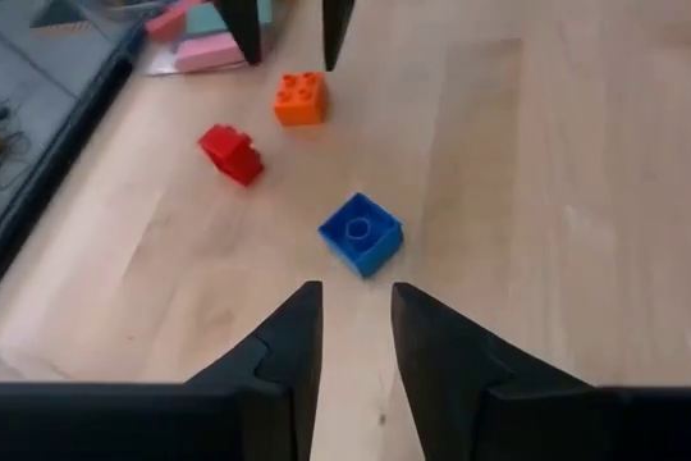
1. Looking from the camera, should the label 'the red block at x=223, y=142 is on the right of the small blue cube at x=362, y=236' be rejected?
yes
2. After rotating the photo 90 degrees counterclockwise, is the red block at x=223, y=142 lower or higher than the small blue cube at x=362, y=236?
lower
